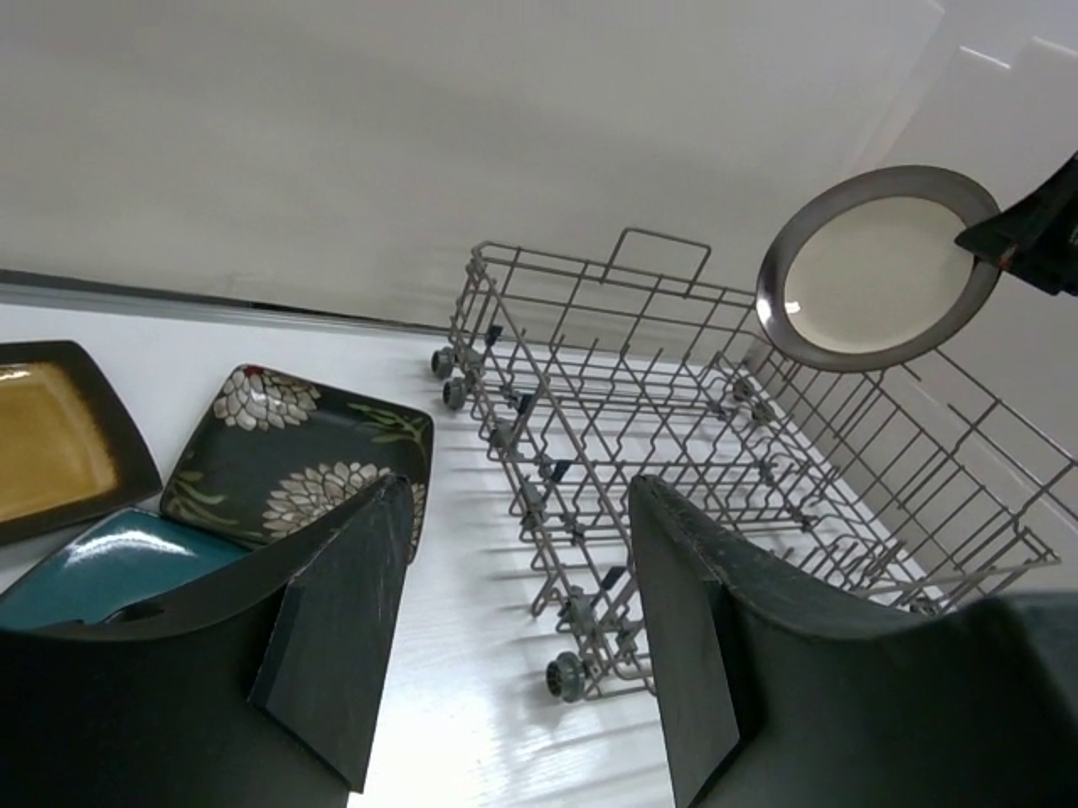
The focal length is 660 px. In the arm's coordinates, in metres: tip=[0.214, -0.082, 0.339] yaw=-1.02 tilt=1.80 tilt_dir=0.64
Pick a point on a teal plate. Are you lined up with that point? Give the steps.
Teal plate: pixel (101, 564)
Going straight down, the gripper lands: below the image
Error right in the image ≈ -0.174 m
Error up in the image ≈ 0.166 m
Image right, in the arm's axes = (cos(yaw), sin(yaw)) = (cos(-1.02), sin(-1.02)) = (0.523, -0.852)
Image up, in the arm's axes = (-sin(yaw), cos(yaw)) = (0.852, 0.523)
Move = error right × image right + error up × image up = -0.174 × (0.523, -0.852) + 0.166 × (0.852, 0.523) = (0.050, 0.235) m
Goal = tip + move = (0.214, -0.082) + (0.050, 0.235) = (0.264, 0.153) m
Distance to move = √(0.050² + 0.235²) = 0.240 m
Lined up (within 0.02 m)? 0.240 ≥ 0.02, so no
